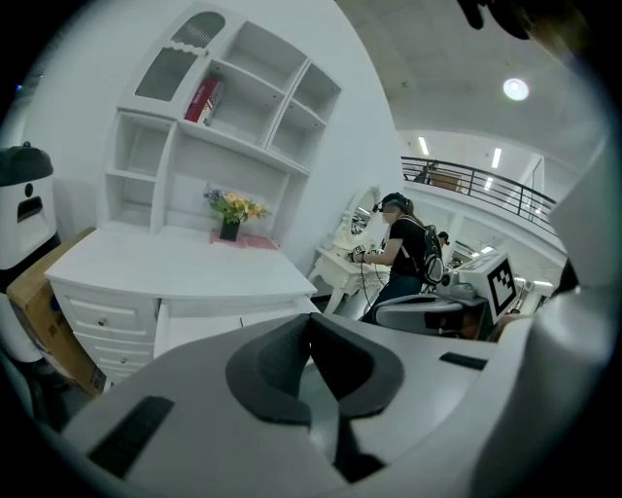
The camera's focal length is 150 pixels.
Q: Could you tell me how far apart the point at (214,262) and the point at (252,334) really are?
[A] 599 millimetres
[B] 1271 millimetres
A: A
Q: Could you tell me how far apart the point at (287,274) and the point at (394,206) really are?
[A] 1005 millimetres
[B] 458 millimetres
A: A
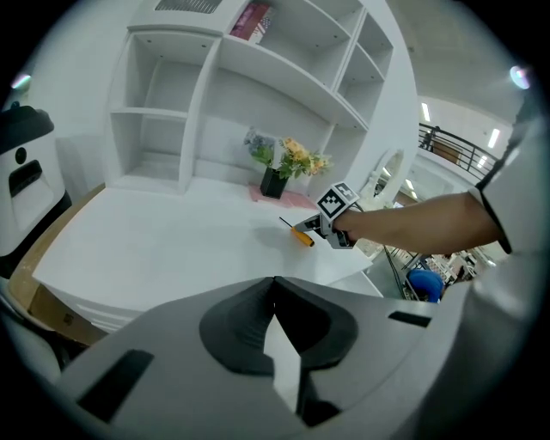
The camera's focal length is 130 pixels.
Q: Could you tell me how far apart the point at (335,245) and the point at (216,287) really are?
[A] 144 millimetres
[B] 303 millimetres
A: B
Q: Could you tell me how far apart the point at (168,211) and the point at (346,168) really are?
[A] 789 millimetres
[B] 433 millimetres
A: A
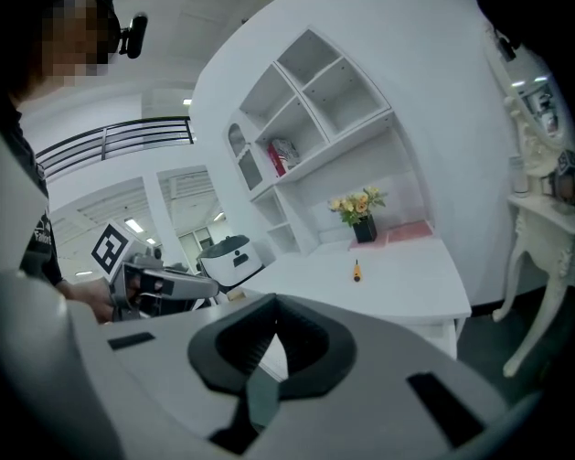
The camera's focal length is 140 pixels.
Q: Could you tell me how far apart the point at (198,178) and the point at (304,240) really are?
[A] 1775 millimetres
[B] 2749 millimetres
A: B
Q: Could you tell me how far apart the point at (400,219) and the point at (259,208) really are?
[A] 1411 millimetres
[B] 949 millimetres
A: B
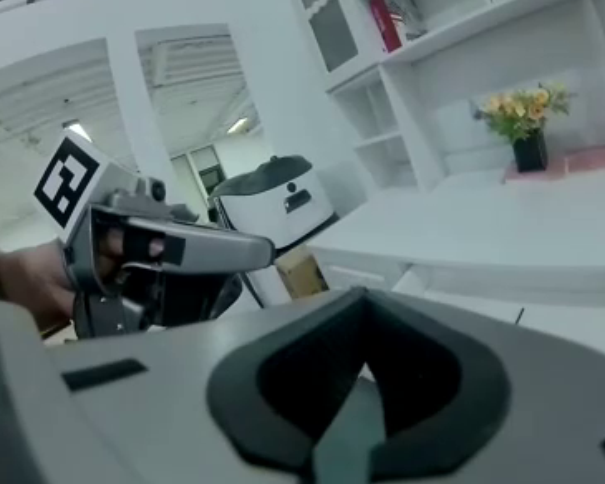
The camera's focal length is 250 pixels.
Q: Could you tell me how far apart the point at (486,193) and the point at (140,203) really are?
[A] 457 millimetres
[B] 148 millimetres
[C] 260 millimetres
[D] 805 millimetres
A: D
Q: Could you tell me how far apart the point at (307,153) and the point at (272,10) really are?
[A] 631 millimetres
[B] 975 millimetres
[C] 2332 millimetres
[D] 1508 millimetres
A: B
